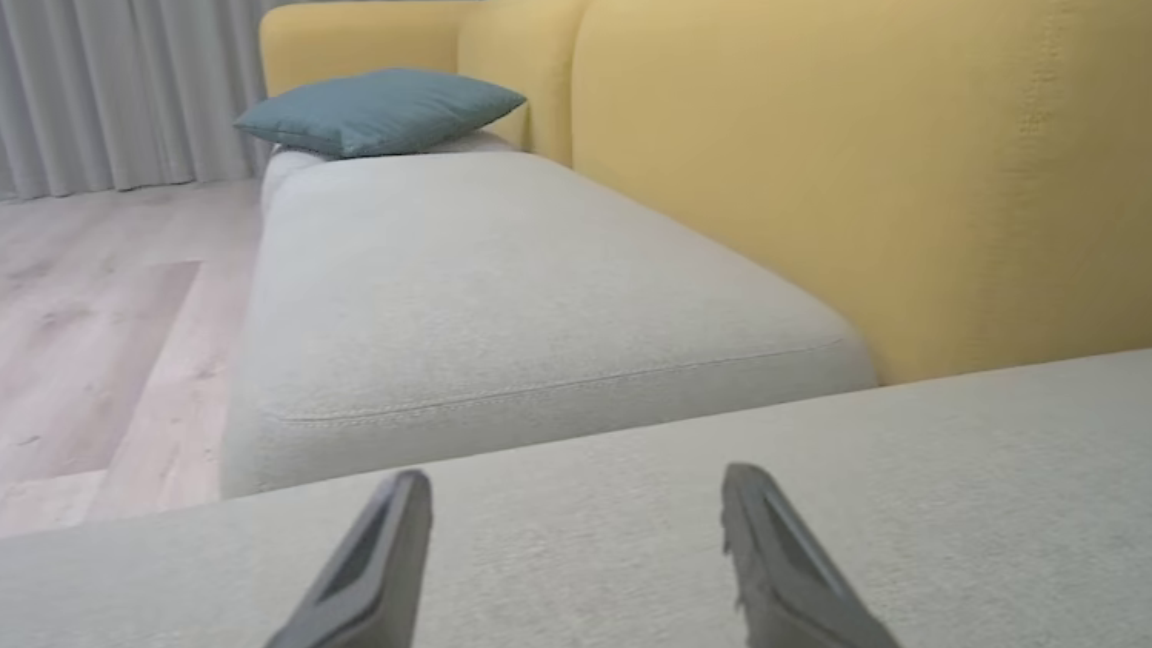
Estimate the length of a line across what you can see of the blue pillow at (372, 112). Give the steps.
Actual span ≈ 64.6 cm
Edge pixels: (236, 125), (524, 99)
Apparent span = √((524 − 236)² + (125 − 99)²) = 289 px
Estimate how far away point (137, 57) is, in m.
3.029
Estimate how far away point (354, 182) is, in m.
1.176
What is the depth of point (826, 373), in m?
0.652
